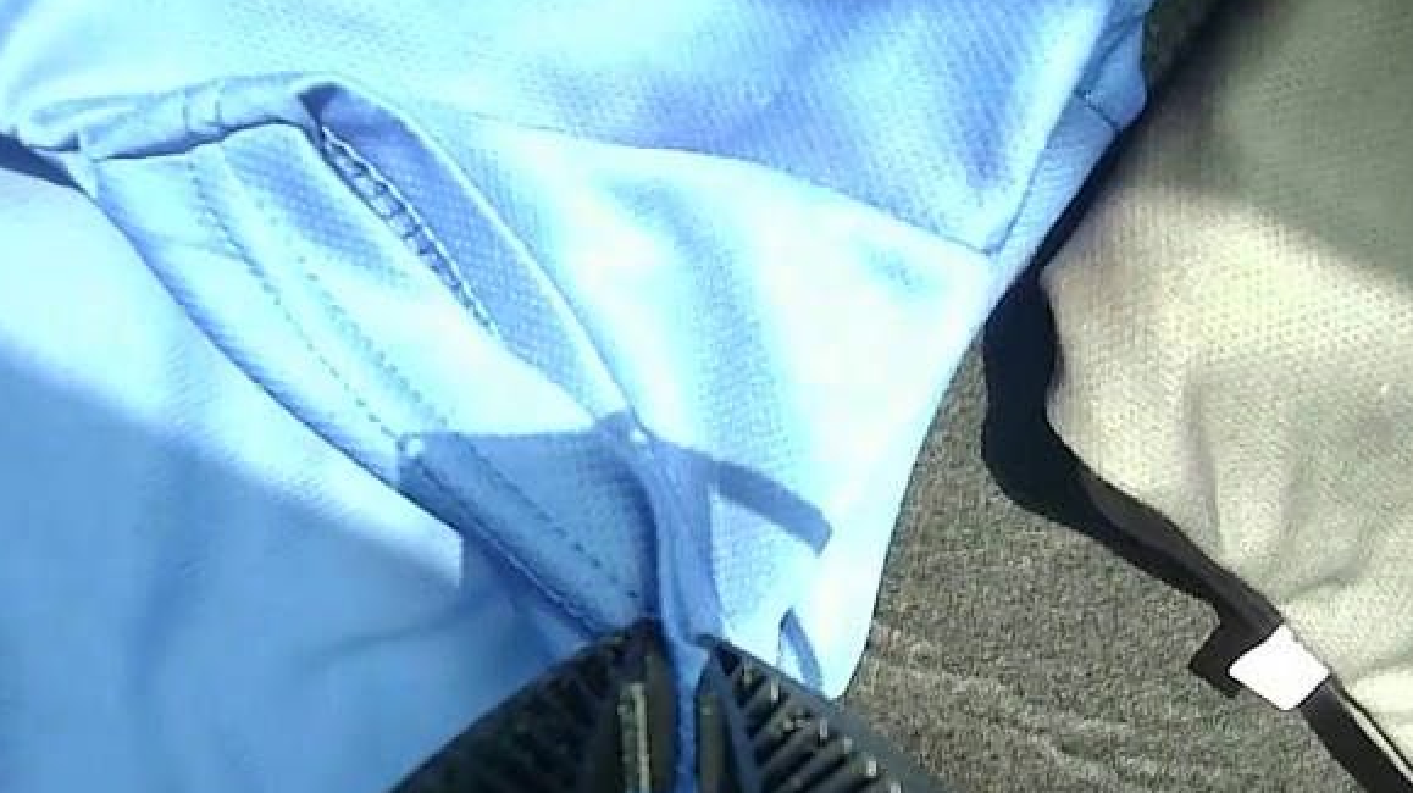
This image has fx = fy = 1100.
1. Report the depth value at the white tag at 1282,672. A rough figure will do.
0.20 meters
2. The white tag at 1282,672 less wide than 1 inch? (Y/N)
Y
